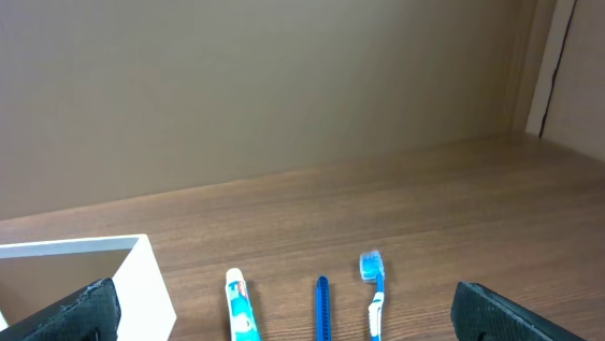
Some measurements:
Prompt: So how far away from us is pixel 591,118 in this picture? In inches, please. Number only.
Response: 22.8

Prompt: How far into the scene is pixel 508,142, counting from the camera? In inches, please. Number only.
Response: 25.9

Prompt: Which of pixel 310,136 and pixel 87,250 is at the front, depth-wise?
Response: pixel 87,250

Prompt: distance pixel 508,142 and pixel 78,213
In inches, please. Number only.
Response: 30.5

Prompt: Please compute the straight-line distance between pixel 148,196 and pixel 591,118. In inches, please. Number only.
Response: 29.8

Prompt: How much is the distance from pixel 87,250 to pixel 472,168? In inches, please. Number only.
Response: 21.6

